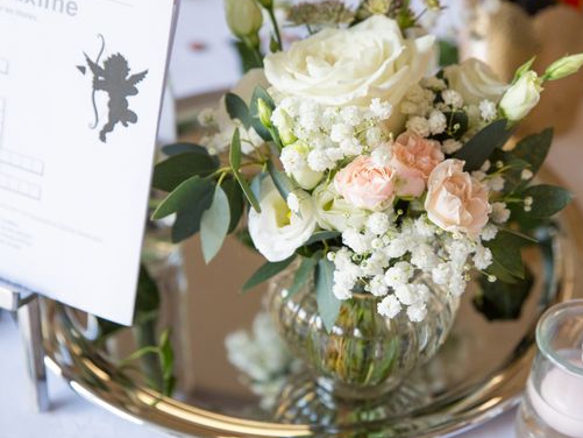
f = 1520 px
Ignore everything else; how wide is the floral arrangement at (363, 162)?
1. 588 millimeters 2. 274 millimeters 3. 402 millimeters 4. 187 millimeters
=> 4
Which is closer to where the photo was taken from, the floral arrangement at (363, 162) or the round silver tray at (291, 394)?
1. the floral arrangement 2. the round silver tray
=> 1
